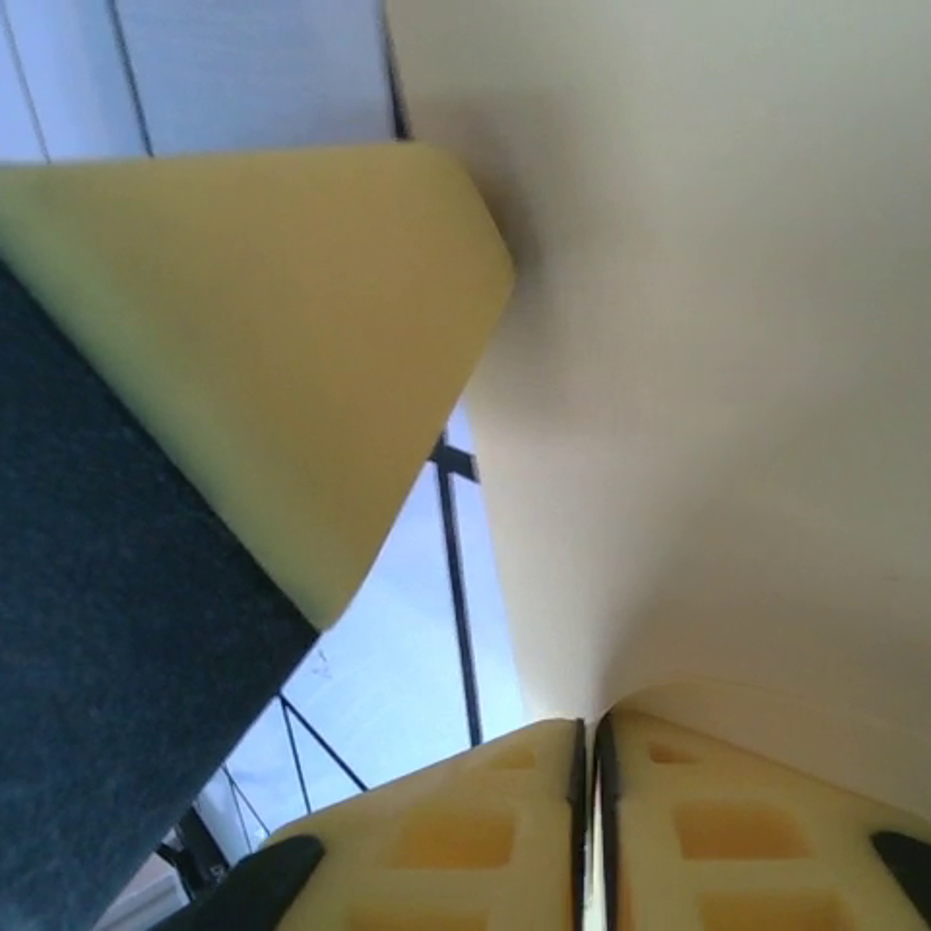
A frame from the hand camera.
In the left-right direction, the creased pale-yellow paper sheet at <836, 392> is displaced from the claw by 1.8 centimeters to the right.
